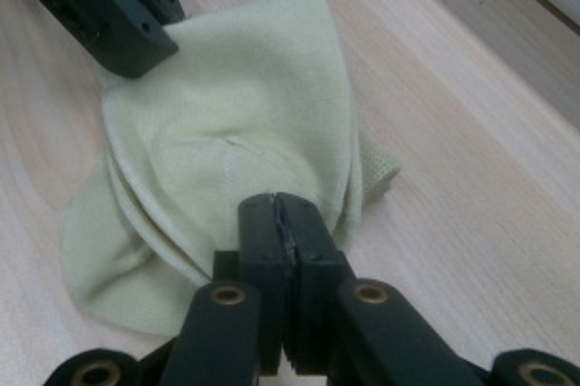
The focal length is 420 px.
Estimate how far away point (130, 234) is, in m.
0.103
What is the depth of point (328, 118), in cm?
10.0
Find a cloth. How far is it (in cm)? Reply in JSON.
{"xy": [231, 128], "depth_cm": 11.1}
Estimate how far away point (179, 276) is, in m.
0.102
